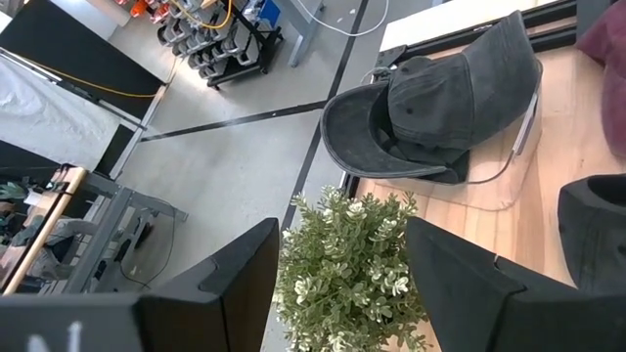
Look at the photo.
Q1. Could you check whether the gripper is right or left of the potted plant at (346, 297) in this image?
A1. left

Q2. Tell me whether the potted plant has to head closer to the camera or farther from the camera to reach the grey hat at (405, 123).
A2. farther

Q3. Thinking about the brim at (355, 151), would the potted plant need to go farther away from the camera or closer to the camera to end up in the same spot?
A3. farther

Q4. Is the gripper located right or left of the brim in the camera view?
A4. left

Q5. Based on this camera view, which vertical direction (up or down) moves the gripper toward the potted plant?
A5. down

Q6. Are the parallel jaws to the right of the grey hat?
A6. no

